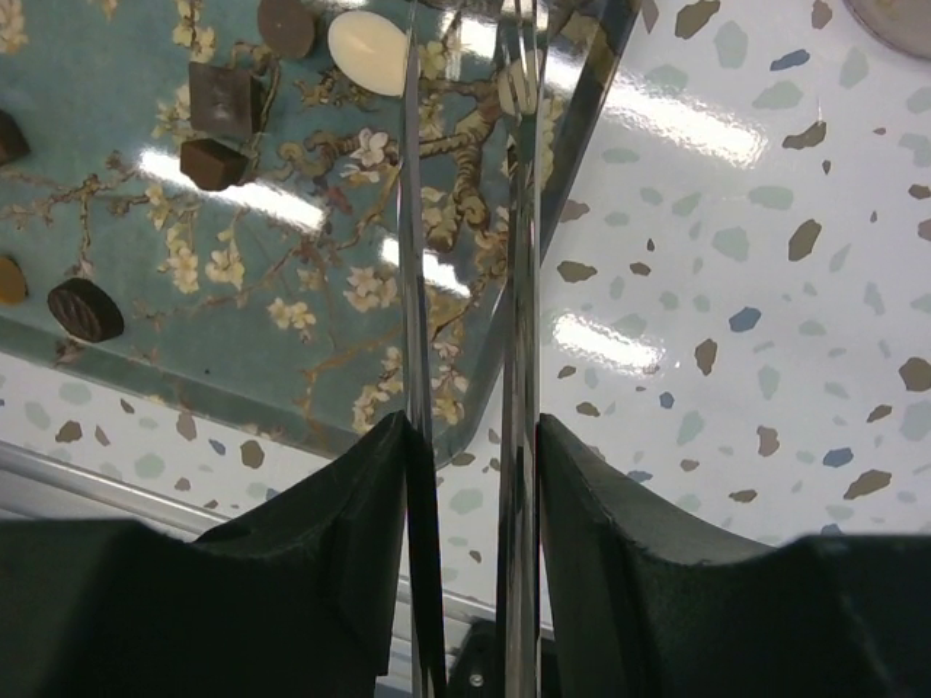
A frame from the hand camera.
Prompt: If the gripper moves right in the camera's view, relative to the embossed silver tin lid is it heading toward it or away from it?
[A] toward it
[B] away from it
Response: A

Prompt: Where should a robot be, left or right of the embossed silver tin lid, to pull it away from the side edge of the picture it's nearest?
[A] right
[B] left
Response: B

